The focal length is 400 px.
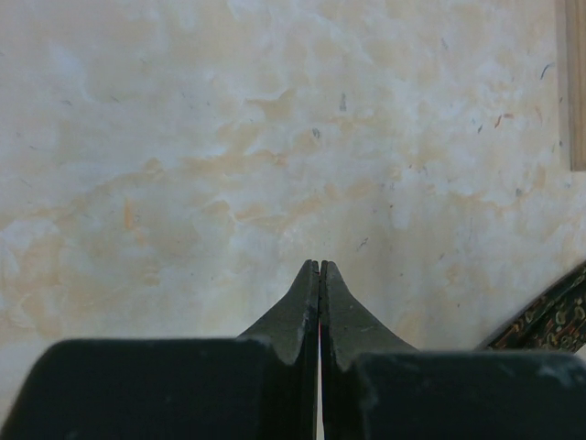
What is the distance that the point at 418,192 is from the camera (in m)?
0.245

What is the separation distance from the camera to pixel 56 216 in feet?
0.572

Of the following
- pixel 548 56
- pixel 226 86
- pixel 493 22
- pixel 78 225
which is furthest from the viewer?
pixel 548 56

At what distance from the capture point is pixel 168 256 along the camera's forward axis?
191 millimetres

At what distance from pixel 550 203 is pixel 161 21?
293 millimetres

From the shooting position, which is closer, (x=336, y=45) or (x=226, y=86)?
(x=226, y=86)

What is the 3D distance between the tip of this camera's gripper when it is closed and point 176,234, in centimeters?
8.0

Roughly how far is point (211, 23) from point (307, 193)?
3.86 inches

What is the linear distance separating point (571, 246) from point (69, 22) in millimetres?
361

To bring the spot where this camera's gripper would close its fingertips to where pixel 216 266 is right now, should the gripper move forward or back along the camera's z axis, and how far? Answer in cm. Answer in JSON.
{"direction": "forward", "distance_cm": 5.0}

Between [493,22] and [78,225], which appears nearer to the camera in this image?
[78,225]

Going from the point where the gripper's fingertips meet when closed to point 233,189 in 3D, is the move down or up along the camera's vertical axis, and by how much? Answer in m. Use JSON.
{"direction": "up", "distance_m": 0.035}

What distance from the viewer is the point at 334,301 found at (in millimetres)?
103

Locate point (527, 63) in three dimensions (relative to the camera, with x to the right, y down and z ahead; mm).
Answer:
(177, -118, 284)

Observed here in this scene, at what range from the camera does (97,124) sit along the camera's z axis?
0.180 metres

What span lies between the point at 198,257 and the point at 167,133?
0.199ft

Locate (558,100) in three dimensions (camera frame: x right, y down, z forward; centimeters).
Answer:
(21.0, -9.5, 29.7)

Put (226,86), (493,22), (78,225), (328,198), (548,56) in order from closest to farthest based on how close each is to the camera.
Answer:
(78,225)
(226,86)
(328,198)
(493,22)
(548,56)

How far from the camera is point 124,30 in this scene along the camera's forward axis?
0.185 meters

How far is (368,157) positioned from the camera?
232 millimetres

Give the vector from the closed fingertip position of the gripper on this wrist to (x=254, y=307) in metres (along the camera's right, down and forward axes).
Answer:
(-0.030, 0.026, 0.057)

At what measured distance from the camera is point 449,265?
25.4 cm

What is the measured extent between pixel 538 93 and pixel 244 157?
0.238 m

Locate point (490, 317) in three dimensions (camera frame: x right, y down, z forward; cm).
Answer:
(13.9, 6.8, 26.8)

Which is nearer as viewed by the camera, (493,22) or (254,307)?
(254,307)

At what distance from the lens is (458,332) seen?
0.256 m

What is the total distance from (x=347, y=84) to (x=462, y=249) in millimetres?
132
